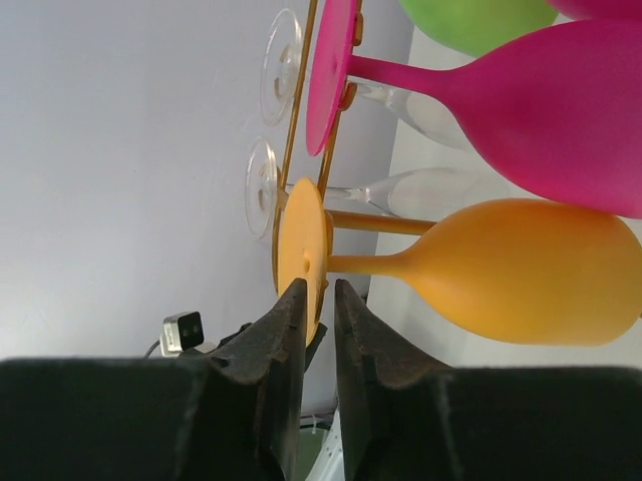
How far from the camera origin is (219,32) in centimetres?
64.7

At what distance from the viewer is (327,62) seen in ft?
0.51

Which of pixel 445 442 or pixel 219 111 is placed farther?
pixel 219 111

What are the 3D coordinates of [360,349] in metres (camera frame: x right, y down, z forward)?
(0.008, 0.023, 0.082)

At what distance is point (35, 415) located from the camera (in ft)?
0.10

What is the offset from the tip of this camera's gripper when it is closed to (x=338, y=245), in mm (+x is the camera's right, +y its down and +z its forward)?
(32, -7, 675)

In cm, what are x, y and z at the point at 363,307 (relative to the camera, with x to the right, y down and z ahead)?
(1.1, 1.9, 11.1)

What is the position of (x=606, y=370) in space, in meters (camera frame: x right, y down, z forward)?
(0.025, 0.011, 0.034)

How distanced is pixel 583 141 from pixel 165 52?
65.2 centimetres

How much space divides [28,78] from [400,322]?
69.9cm

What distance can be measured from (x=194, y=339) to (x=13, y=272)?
1.279 ft

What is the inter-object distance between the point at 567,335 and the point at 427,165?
49.4 centimetres

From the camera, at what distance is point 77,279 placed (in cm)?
66.8

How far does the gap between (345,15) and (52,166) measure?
0.65m

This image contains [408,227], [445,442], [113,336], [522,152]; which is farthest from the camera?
[113,336]

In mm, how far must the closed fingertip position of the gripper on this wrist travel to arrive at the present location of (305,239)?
27

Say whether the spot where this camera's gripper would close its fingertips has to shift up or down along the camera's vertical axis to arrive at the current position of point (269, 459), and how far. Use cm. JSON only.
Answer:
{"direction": "down", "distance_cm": 1.8}

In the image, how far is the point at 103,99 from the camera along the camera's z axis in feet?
2.01

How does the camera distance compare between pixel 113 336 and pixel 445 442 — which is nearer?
pixel 445 442

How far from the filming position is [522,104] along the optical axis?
0.500 ft

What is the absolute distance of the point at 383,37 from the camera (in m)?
0.75

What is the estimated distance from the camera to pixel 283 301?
117mm

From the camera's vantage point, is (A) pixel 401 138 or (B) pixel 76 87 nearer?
(B) pixel 76 87

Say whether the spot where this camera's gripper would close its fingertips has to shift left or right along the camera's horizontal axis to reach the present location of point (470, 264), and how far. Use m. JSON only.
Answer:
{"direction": "right", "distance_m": 0.067}

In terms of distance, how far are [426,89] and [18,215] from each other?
0.69 meters

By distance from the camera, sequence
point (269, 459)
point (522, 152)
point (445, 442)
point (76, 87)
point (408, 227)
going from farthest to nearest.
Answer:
point (76, 87), point (408, 227), point (522, 152), point (269, 459), point (445, 442)

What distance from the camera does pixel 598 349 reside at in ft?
1.24
